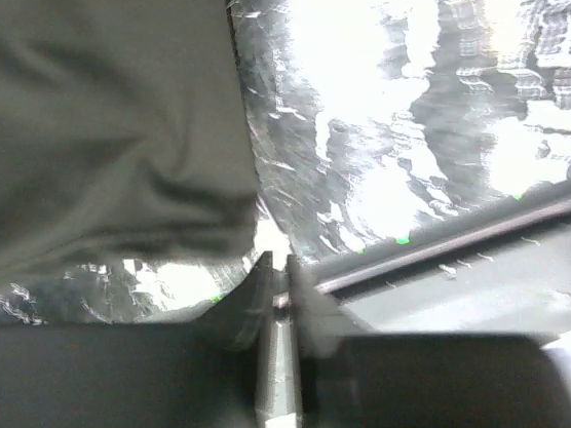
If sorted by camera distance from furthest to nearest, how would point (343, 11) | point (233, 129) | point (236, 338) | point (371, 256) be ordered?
1. point (371, 256)
2. point (233, 129)
3. point (343, 11)
4. point (236, 338)

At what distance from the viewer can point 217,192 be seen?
18.6cm

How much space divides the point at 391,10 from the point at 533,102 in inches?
3.26

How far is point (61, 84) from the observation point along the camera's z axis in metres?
0.144

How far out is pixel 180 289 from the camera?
0.779ft

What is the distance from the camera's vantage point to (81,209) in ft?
0.582

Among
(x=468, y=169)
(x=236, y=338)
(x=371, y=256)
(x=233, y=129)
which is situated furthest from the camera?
(x=371, y=256)

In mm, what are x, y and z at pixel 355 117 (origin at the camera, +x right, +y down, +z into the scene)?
(31, -43, 177)

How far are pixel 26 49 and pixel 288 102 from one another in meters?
0.097

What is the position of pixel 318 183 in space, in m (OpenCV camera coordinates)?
(0.016, -0.015, 0.198)

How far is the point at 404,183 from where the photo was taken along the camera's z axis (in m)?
0.203

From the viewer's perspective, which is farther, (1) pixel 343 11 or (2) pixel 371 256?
(2) pixel 371 256

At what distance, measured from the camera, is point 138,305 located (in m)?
0.242

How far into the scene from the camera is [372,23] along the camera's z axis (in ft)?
0.500

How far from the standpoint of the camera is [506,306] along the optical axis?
27.4cm

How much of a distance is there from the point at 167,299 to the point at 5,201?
10.3cm

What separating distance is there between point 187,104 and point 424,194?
0.126 metres

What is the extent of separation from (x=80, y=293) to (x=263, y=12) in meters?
0.183

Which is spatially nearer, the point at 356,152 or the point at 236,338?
the point at 236,338

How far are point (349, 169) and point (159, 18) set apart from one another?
10.5 cm

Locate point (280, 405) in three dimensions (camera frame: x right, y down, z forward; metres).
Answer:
(-0.003, 0.143, 0.298)

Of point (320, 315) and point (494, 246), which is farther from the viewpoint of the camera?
point (494, 246)

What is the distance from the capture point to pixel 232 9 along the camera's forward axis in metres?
0.145
